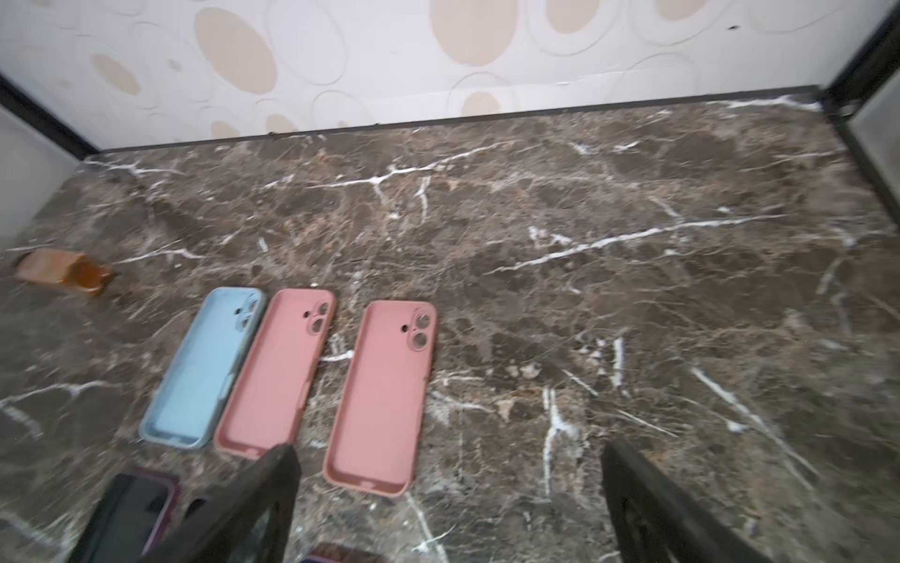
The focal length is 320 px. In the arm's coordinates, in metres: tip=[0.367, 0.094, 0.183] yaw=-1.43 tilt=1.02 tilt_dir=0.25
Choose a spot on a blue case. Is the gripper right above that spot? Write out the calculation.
Blue case: pixel (183, 415)
Going straight down, the gripper lands at: (489, 472)
Gap right in the image ≈ -0.292 m
Gap up in the image ≈ 0.048 m
Image right, in the arm's axes = (cos(yaw), sin(yaw)) = (cos(-1.43), sin(-1.43)) = (0.140, -0.990)
Image up, in the arm's axes = (-sin(yaw), cos(yaw)) = (0.990, 0.140)
Move = gap right * image right + gap up * image up = -0.292 * (0.140, -0.990) + 0.048 * (0.990, 0.140) = (0.007, 0.296) m
Goal = tip + move = (0.367, 0.094) + (0.007, 0.296) = (0.374, 0.390) m
Distance to move = sqrt(0.007^2 + 0.296^2) = 0.296 m
Lined up (within 0.02 m)? 0.296 >= 0.02, so no
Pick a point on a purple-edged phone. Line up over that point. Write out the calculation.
Purple-edged phone: pixel (129, 519)
Going straight down, the gripper lands at: (489, 472)
Gap right in the image ≈ -0.307 m
Gap up in the image ≈ -0.028 m
Image right, in the arm's axes = (cos(yaw), sin(yaw)) = (cos(-1.43), sin(-1.43)) = (0.140, -0.990)
Image up, in the arm's axes = (-sin(yaw), cos(yaw)) = (0.990, 0.140)
Move = gap right * image right + gap up * image up = -0.307 * (0.140, -0.990) + (-0.028) * (0.990, 0.140) = (-0.071, 0.300) m
Goal = tip + move = (0.367, 0.094) + (-0.071, 0.300) = (0.296, 0.394) m
Distance to move = sqrt((-0.071)^2 + 0.300^2) = 0.308 m
Already lined up (within 0.02 m)? 0.308 >= 0.02, so no
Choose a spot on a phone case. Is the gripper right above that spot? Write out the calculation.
Phone case: pixel (370, 456)
Going straight down, the gripper lands at: (489, 472)
Gap right in the image ≈ -0.097 m
Gap up in the image ≈ 0.012 m
Image right, in the arm's axes = (cos(yaw), sin(yaw)) = (cos(-1.43), sin(-1.43)) = (0.140, -0.990)
Image up, in the arm's axes = (-sin(yaw), cos(yaw)) = (0.990, 0.140)
Move = gap right * image right + gap up * image up = -0.097 * (0.140, -0.990) + 0.012 * (0.990, 0.140) = (-0.002, 0.098) m
Goal = tip + move = (0.367, 0.094) + (-0.002, 0.098) = (0.365, 0.192) m
Distance to move = sqrt((-0.002)^2 + 0.098^2) = 0.098 m
Lined up (within 0.02 m)? 0.098 >= 0.02, so no
